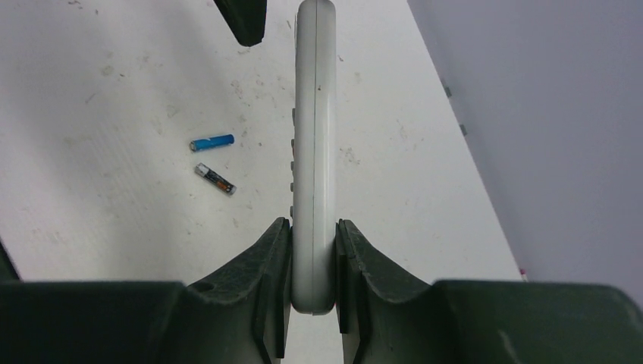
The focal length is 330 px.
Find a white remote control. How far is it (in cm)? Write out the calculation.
Position in the image: (313, 152)
Endpoints: (293, 157), (335, 157)
Apparent span = 335 - 293 = 42 px
True span ≈ 1.6 cm
Distance = focal length × true span / apparent span = 330 × 1.6 / 42 = 12.6 cm
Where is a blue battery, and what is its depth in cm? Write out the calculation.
Position in the image: (211, 142)
Endpoints: (189, 147), (233, 139)
Apparent span = √((233 - 189)² + (147 - 139)²) = 45 px
True span ≈ 4.3 cm
Distance = focal length × true span / apparent span = 330 × 4.3 / 45 = 31.5 cm
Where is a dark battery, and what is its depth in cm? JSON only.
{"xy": [214, 179], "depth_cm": 31.0}
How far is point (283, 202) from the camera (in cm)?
36.3
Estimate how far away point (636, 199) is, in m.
0.56
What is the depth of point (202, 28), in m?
0.35
